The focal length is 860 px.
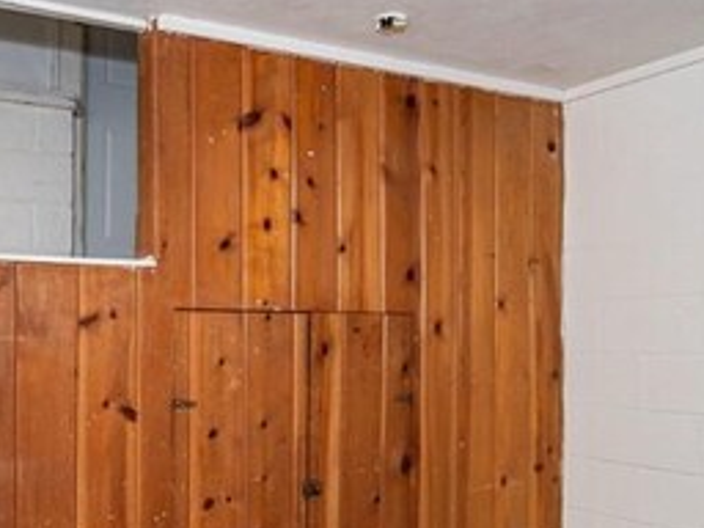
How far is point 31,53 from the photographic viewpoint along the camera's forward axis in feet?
13.0

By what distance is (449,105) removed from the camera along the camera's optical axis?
3.64 m

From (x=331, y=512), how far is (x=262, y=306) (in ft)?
2.70

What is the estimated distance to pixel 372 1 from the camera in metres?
2.88

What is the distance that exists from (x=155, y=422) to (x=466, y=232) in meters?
1.53

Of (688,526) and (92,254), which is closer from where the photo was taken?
(688,526)

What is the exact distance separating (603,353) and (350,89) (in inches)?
60.4

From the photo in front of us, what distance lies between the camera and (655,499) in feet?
11.4

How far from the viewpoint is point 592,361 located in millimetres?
3793

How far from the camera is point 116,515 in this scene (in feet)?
8.99

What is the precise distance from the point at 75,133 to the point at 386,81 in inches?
60.1

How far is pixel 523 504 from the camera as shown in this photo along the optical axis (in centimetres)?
373

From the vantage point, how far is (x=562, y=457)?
12.7 feet

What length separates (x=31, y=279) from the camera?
2.66 metres

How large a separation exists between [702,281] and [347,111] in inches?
57.8

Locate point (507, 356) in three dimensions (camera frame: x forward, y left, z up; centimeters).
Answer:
(373, -64, -40)

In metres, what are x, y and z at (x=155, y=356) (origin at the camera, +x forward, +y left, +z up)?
(2.86, 0.67, -0.31)

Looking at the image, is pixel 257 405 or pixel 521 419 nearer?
pixel 257 405

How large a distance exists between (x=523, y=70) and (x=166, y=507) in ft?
7.30

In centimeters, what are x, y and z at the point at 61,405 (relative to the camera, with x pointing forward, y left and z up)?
(268, 94, -46)

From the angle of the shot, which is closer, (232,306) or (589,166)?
(232,306)
